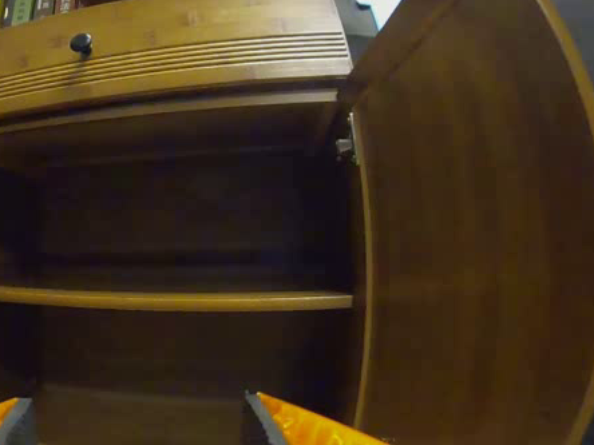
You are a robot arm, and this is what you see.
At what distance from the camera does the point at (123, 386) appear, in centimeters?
75.5 centimeters.
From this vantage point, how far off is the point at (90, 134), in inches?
19.5 inches.
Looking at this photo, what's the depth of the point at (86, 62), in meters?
0.409 meters.
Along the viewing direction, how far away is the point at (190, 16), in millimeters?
424 millimeters.
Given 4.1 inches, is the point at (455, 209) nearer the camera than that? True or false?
False.
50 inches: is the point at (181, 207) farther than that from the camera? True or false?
False.
